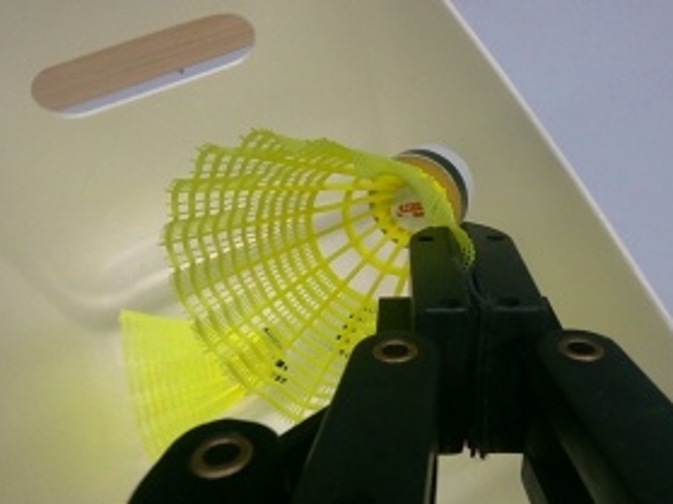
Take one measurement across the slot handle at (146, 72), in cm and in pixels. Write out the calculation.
Actual size ≈ 2.1 cm
Edges: (136, 40), (153, 93)
Size in the image = √((153 − 136)² + (93 − 40)²) = 56 px
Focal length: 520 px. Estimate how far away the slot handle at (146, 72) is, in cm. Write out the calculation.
Distance = focal length × actual size ÷ size in the image = 520 × 2.1 ÷ 56 = 19.5 cm
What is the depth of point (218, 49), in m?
0.212
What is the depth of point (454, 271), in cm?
9.9
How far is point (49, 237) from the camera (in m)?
0.243
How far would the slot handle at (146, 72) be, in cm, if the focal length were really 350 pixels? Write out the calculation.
Distance = focal length × actual size ÷ size in the image = 350 × 2.1 ÷ 56 = 13.1 cm
